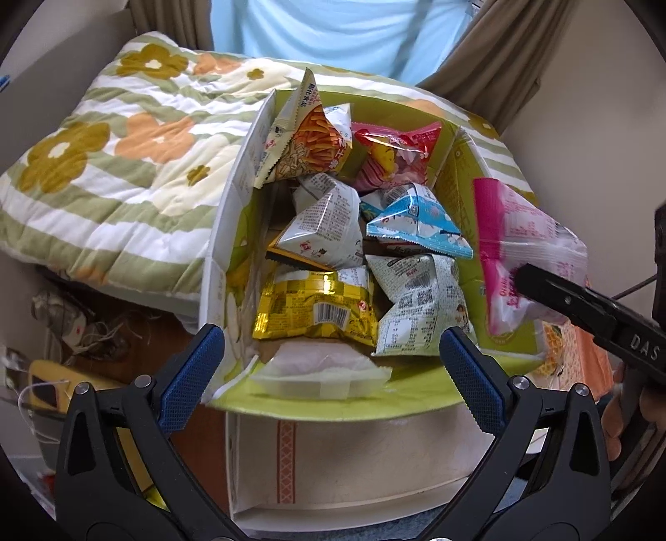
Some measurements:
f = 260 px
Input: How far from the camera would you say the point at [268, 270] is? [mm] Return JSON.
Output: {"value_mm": 247}
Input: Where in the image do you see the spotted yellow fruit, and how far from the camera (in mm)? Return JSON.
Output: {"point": null, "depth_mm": null}
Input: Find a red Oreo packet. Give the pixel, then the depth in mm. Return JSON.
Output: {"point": null, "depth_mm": null}
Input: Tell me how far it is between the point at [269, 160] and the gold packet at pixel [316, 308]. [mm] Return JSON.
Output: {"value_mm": 137}
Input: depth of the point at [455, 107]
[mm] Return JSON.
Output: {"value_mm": 1027}
